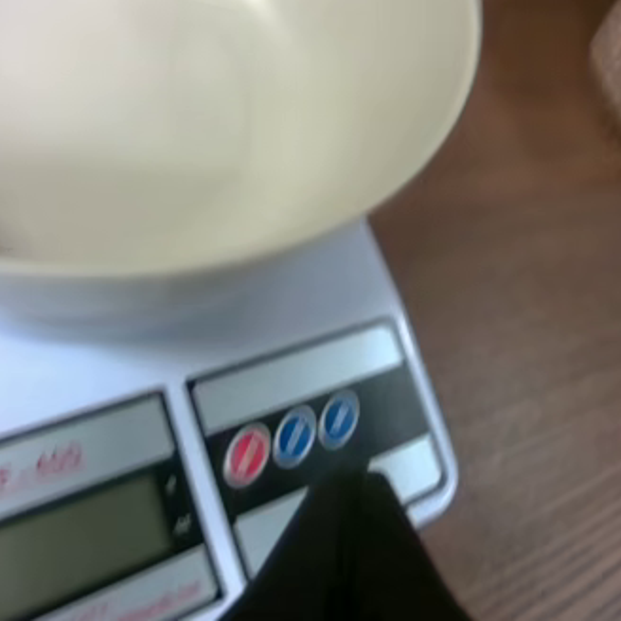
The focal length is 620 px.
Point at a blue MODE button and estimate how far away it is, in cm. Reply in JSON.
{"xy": [341, 413], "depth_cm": 18.0}
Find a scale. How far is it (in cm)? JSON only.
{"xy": [53, 478], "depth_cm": 14.4}
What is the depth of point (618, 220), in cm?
28.9
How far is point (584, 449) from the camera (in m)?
0.232
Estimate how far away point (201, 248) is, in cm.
15.7
